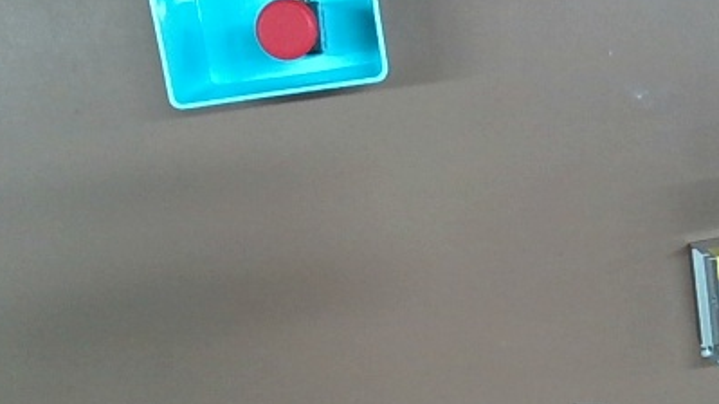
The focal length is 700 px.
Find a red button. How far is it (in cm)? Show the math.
Pixel: (285, 26)
Endpoints: (256, 28), (318, 28)
Size in pixels = 318 - 256 = 62 px
True size ≈ 3.8 cm
Depth = focal length · true size / size in pixels = 700 · 3.8 / 62 = 42.9 cm
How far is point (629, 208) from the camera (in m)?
0.542
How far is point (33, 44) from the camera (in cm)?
51.8
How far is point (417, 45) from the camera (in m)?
0.519
